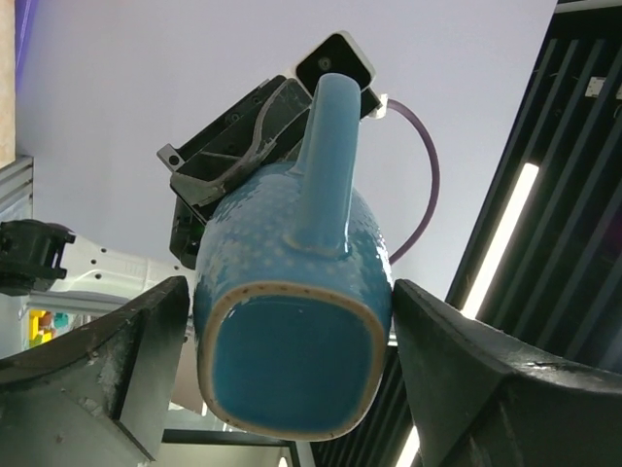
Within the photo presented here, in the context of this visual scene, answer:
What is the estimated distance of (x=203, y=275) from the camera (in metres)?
0.13

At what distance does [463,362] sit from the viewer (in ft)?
0.29

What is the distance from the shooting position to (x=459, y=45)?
823 millimetres

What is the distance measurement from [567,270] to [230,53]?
1.99 metres

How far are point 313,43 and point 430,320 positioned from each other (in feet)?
2.48

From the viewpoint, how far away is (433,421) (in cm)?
10.6

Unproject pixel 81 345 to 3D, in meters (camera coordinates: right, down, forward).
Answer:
(-0.046, 0.023, 0.082)

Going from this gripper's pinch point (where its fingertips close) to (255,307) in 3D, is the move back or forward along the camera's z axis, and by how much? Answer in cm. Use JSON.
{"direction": "back", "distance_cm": 4.1}

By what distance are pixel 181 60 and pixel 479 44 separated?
57.0 centimetres

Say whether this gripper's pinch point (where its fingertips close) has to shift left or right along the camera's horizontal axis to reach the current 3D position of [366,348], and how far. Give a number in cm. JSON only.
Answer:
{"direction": "right", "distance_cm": 2.4}

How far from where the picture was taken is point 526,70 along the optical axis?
87.5 cm

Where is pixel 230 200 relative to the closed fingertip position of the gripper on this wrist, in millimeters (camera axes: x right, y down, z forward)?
(-23, -32, 17)

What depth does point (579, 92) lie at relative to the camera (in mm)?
2104

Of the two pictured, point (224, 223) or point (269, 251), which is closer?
point (269, 251)

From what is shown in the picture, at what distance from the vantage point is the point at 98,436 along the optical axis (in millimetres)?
78

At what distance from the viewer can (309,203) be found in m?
0.12

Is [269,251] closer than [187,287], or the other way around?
[269,251]

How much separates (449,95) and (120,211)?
2.297ft

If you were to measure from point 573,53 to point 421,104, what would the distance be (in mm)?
1892

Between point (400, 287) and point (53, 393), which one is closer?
point (53, 393)

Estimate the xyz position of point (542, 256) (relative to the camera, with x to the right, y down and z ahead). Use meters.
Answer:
(1.195, 0.118, 2.231)

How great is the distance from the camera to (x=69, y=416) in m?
0.07

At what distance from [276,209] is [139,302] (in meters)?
0.05

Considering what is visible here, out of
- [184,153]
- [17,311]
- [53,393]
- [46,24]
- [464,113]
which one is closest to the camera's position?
[53,393]

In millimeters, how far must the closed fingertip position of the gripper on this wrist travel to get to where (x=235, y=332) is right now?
41

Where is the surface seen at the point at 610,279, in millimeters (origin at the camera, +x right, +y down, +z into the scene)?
(1237, 191, 1795)

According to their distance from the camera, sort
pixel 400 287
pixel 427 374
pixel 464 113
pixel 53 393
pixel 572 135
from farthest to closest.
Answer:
pixel 572 135 → pixel 464 113 → pixel 400 287 → pixel 427 374 → pixel 53 393
